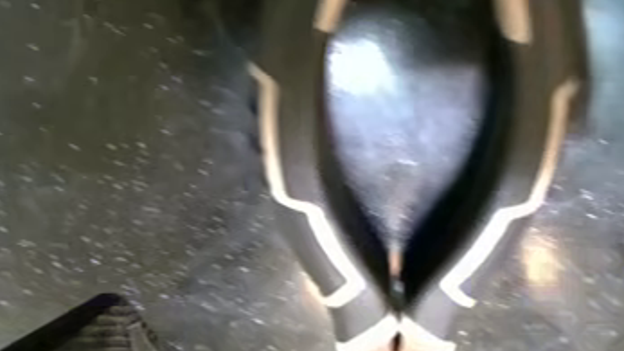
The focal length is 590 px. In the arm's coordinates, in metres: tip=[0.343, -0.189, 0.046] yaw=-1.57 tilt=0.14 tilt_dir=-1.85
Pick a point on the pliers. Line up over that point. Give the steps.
Pliers: at (396, 299)
Spot straight below the gripper: (390, 197)
Error right in the picture ≈ 0.000 m
Error up in the picture ≈ -0.022 m
Picture right, in the arm's axes = (cos(yaw), sin(yaw)) = (cos(-1.57), sin(-1.57)) = (0.001, -1.000)
Picture up, in the arm's axes = (-sin(yaw), cos(yaw)) = (1.000, 0.001)
Move = error right * picture right + error up * picture up = 0.000 * (0.001, -1.000) + (-0.022) * (1.000, 0.001) = (-0.022, 0.000) m
Target = tip + move = (0.343, -0.189) + (-0.022, 0.000) = (0.321, -0.189) m
Length of the move = sqrt((-0.022)^2 + 0.000^2) = 0.022 m
Already lined up (within 0.02 m)? 0.022 >= 0.02, so no
